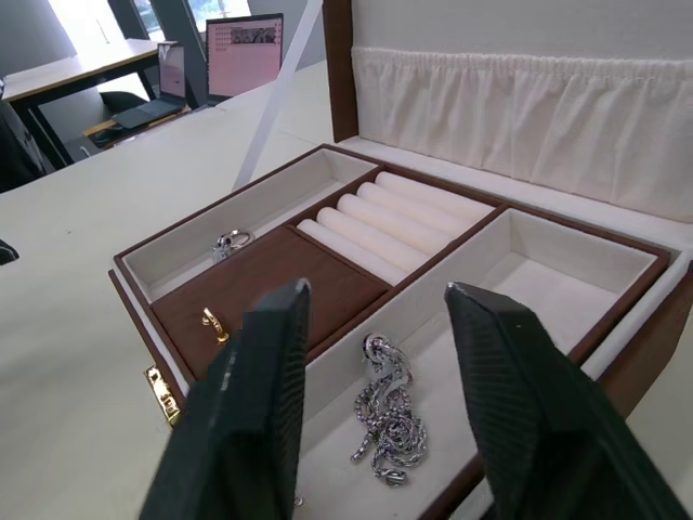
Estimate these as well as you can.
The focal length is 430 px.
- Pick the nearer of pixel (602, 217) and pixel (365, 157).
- Pixel (602, 217).
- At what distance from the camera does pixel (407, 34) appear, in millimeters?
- 245 mm.
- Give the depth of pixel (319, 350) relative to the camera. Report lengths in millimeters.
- 150 mm.
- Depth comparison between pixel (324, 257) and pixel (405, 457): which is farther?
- Pixel (324, 257).
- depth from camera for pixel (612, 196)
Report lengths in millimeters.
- 182 mm.
